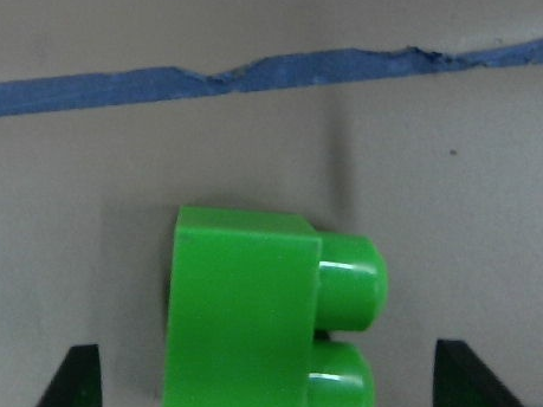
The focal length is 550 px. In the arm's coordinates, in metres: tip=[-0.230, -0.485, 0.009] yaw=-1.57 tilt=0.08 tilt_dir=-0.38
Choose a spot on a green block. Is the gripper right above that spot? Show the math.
Green block: pixel (262, 280)
Going straight down, the gripper lands at: (265, 359)
Error right in the picture ~ -0.002 m
Error up in the picture ~ 0.028 m
Picture right, in the arm's axes = (cos(yaw), sin(yaw)) = (cos(-1.57), sin(-1.57)) = (0.001, -1.000)
Picture up, in the arm's axes = (-sin(yaw), cos(yaw)) = (1.000, 0.001)
Move = error right * picture right + error up * picture up = -0.002 * (0.001, -1.000) + 0.028 * (1.000, 0.001) = (0.028, 0.002) m
Goal = tip + move = (-0.230, -0.485) + (0.028, 0.002) = (-0.202, -0.483) m
Length of the move = sqrt(0.028**2 + 0.002**2) = 0.028 m
Lined up (within 0.02 m)? 0.028 >= 0.02, so no
